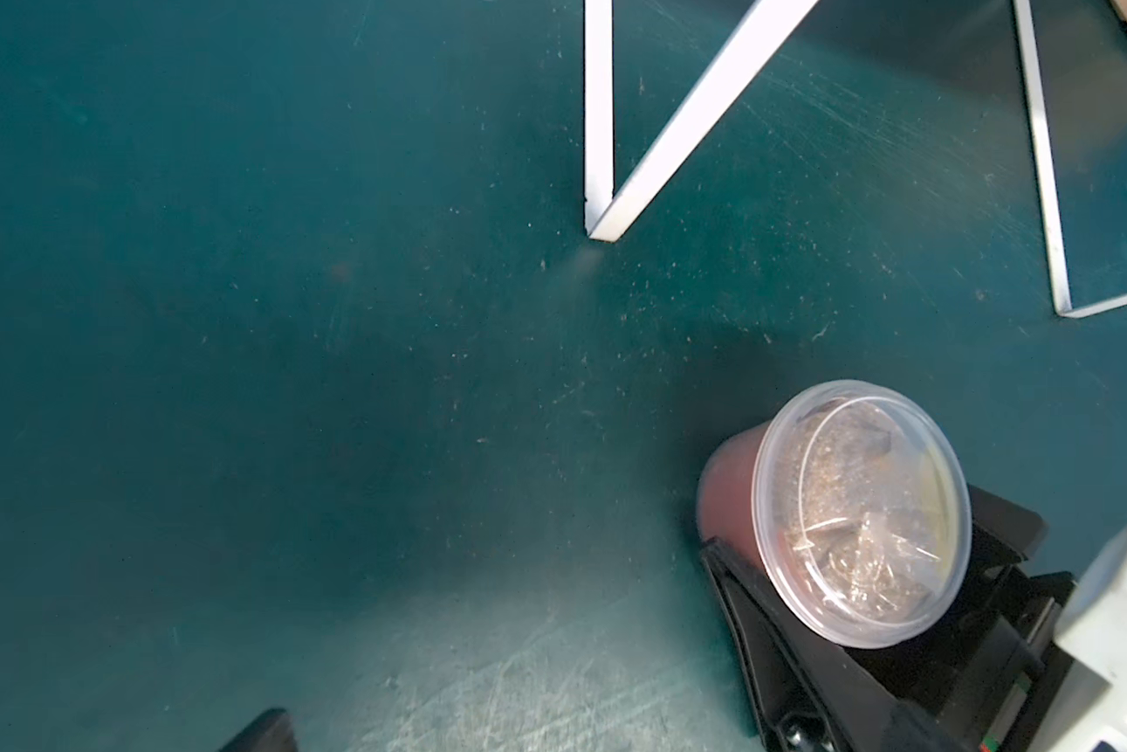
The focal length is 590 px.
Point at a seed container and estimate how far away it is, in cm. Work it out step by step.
Location: (861, 513)
Edges: (756, 426), (955, 593)
Span in the image = √((955 - 756)² + (593 - 426)²) = 260 px
Physical span ≈ 7.8 cm
Distance = focal length · physical span / span in the image = 590 · 7.8 / 260 = 17.7 cm
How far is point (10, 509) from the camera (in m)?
0.160
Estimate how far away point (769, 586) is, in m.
0.188
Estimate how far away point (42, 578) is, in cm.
16.0
